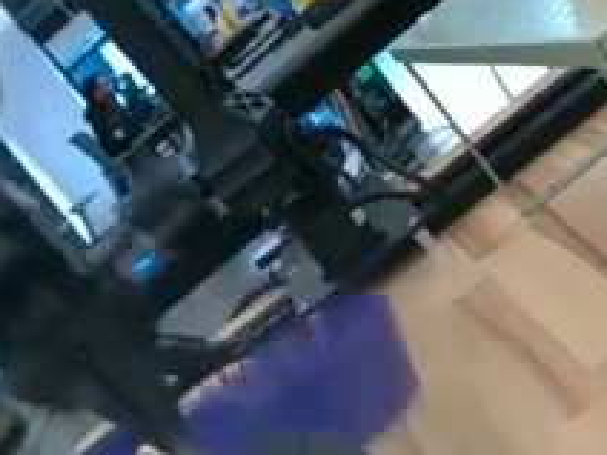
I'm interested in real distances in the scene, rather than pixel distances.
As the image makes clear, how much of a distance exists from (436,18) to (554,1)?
187 millimetres

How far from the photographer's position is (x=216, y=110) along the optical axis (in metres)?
0.72

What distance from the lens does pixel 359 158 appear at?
809 mm

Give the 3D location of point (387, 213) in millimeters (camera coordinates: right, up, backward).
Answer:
(68, 10, -788)

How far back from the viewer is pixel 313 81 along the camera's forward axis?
3.407 feet

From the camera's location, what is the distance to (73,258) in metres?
0.43

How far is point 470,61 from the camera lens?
480mm

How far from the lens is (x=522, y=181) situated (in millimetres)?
733

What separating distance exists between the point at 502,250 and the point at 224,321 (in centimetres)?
36.7

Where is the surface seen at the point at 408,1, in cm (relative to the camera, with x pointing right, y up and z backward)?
(11.5, 25.3, -110.0)

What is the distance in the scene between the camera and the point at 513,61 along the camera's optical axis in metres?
0.43

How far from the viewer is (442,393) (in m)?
0.54

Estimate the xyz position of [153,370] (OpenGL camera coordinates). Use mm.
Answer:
(-69, -65, -416)

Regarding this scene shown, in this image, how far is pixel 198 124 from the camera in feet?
2.39
